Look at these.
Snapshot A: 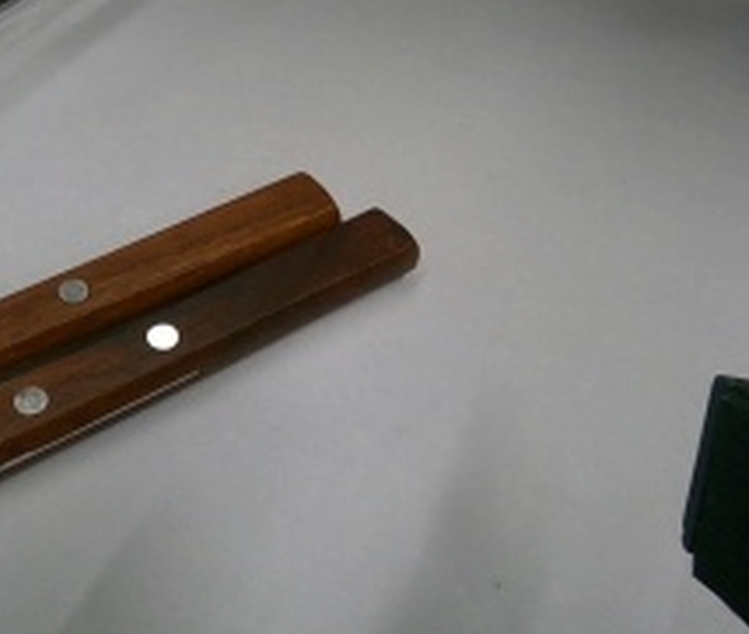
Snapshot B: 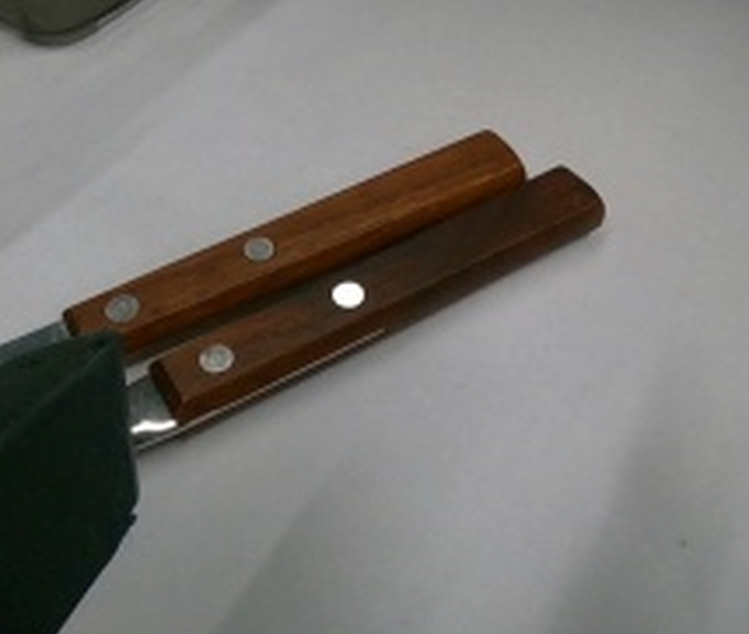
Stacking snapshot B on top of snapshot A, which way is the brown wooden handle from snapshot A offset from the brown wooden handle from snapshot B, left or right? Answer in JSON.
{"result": "left"}
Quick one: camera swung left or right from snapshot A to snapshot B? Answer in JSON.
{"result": "left"}
